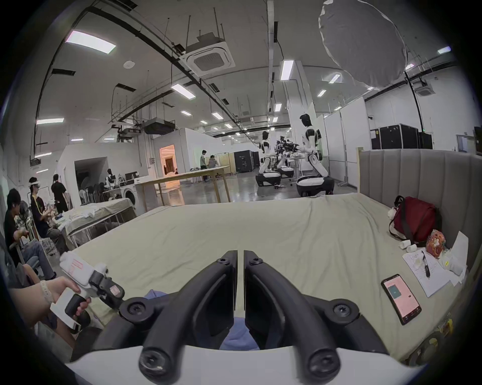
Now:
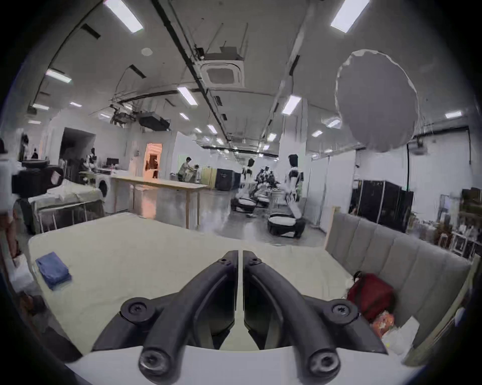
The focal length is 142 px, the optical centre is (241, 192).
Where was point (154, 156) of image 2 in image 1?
[170, 159]
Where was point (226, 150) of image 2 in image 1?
[237, 133]
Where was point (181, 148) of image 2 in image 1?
[193, 143]
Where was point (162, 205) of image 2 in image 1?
[190, 198]
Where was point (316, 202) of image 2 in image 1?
[340, 159]
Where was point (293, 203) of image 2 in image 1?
[317, 163]
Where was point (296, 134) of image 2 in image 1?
[301, 97]
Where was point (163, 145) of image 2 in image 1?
[175, 145]
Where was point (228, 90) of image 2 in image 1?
[221, 74]
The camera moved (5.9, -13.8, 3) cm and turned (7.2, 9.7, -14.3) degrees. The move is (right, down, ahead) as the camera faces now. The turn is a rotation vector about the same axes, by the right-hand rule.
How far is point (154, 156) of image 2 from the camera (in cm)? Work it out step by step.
Match in image 1: (170, 159)
Lens distortion: too large to triangulate
Depth by eye ≈ 713.7 cm
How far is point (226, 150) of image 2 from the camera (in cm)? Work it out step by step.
Match in image 1: (237, 133)
Lens distortion: small
With the camera's turn undone = (237, 133) rotated by (-7.2, -9.7, 14.3) degrees = (226, 150)
Parallax in x = 226 - 226 = 0 px, too small to triangulate
Depth by eye ≈ 857.3 cm
